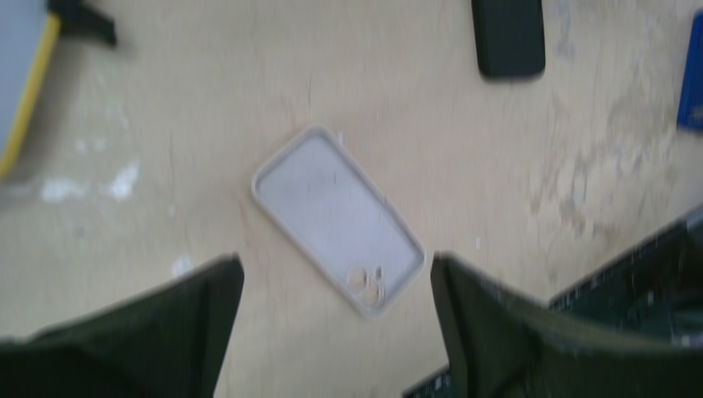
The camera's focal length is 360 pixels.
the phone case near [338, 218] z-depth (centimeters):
28.8
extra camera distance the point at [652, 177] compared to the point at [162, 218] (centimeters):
18.5
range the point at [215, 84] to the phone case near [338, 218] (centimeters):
13.4
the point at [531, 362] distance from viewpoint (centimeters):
7.1
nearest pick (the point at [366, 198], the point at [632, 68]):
point at [366, 198]
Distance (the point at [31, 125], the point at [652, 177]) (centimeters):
59.8
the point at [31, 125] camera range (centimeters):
21.6
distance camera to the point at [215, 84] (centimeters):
25.2
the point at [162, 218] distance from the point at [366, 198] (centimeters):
15.1
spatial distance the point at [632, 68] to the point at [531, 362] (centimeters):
48.1
